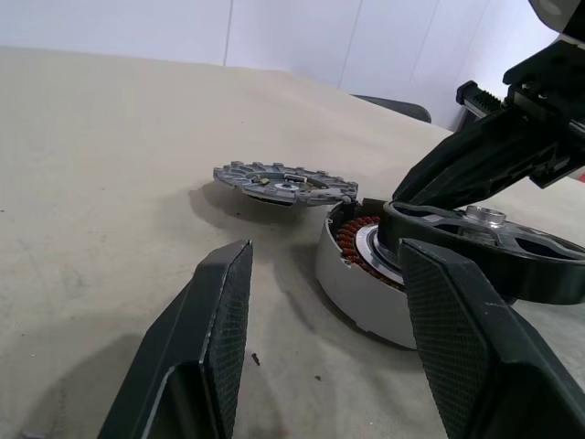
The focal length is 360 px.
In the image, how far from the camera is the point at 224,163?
0.29 meters

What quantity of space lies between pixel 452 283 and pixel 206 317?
4.9 centimetres

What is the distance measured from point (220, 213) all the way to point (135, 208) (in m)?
0.05

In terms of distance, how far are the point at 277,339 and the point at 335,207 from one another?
80 mm

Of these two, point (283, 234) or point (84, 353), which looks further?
point (283, 234)

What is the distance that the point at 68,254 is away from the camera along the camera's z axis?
0.16 m

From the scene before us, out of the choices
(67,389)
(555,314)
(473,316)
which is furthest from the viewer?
(555,314)

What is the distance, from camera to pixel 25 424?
0.10 metres

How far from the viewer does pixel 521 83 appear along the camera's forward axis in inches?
6.45

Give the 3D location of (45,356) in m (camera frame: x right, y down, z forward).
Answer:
(-0.080, 0.044, 0.113)

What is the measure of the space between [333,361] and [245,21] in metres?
0.73

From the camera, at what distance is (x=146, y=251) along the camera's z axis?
173 millimetres

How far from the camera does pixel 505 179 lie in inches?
6.68

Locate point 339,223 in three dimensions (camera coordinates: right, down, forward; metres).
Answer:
(0.024, 0.002, 0.197)

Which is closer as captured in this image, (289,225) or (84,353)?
(84,353)

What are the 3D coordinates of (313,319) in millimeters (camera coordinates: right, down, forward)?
(7, 43, 156)

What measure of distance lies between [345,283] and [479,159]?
0.09 metres

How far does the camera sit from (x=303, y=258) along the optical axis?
0.649 ft

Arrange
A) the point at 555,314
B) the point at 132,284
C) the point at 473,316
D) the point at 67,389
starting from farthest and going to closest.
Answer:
the point at 555,314
the point at 132,284
the point at 67,389
the point at 473,316

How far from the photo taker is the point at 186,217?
8.29 inches

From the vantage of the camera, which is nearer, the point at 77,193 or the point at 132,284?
the point at 132,284

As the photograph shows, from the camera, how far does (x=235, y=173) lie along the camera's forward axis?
22.1 centimetres

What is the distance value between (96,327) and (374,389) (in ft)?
0.34
